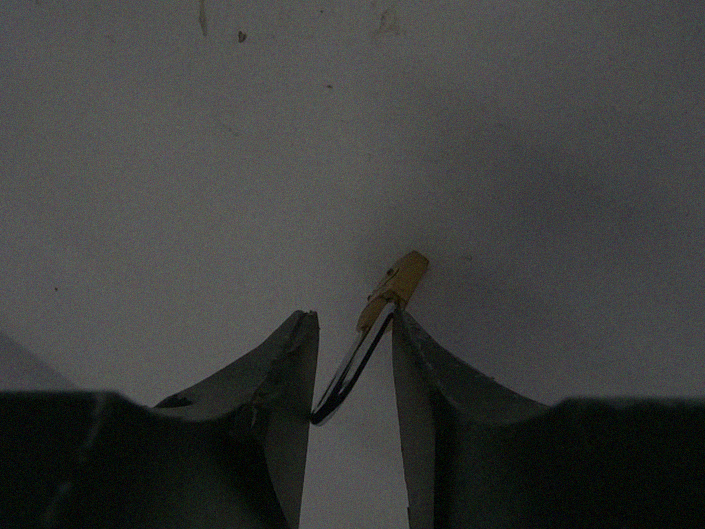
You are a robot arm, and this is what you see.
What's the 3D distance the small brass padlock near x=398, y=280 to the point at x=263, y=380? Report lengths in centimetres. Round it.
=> About 9cm
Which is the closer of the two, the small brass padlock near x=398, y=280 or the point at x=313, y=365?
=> The point at x=313, y=365
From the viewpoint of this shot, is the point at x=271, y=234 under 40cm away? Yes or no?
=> Yes
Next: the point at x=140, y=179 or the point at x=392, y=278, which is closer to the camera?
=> The point at x=392, y=278
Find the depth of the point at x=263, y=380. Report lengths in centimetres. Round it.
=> About 9cm
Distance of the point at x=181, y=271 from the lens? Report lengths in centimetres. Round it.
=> About 25cm
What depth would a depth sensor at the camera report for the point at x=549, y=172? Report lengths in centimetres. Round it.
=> About 13cm
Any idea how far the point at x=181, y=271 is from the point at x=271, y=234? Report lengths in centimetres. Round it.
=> About 8cm
